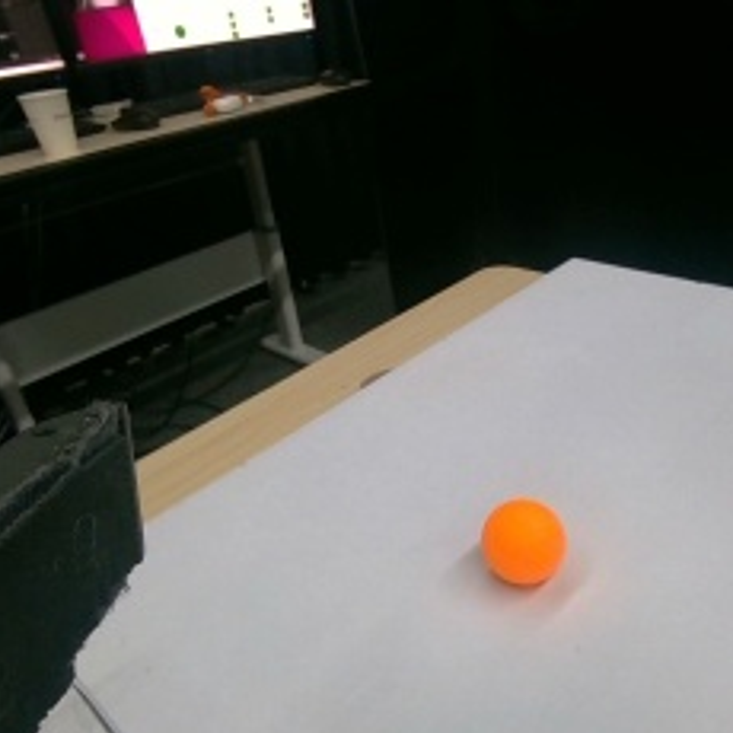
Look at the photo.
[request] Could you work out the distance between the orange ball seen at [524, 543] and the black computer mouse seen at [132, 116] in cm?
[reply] Around 130.0 centimetres.
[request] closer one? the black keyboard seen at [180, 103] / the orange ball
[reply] The orange ball.
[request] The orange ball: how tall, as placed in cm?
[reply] Around 3.9 centimetres.
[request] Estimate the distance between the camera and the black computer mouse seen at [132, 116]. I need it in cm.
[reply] Around 131.8 centimetres.
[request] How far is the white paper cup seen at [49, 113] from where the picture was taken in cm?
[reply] Around 113.6 centimetres.
